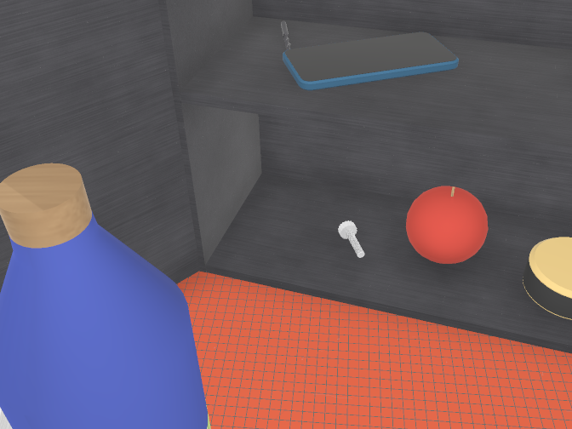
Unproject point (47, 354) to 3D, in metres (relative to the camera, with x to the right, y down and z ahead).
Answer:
(-0.089, 0.052, 0.222)

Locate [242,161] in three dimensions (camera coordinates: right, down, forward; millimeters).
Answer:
(-49, -59, 660)

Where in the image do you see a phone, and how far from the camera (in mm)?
(368, 60), 505 mm

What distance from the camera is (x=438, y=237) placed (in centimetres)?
56.2

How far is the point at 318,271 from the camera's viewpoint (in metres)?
0.60

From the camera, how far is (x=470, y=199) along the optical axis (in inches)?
22.53

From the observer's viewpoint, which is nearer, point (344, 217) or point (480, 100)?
point (480, 100)

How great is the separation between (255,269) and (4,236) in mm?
243

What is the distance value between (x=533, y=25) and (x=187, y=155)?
0.33 m

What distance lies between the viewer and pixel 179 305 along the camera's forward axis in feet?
0.86

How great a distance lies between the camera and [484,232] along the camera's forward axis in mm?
572

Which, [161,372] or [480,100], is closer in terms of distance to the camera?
[161,372]

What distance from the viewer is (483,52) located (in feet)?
1.75

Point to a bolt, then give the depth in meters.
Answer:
(350, 233), 0.625 meters

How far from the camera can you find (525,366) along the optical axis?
20.41 inches

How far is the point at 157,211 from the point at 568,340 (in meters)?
0.39

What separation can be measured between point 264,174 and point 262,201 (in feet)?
0.17

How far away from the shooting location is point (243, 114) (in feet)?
2.09
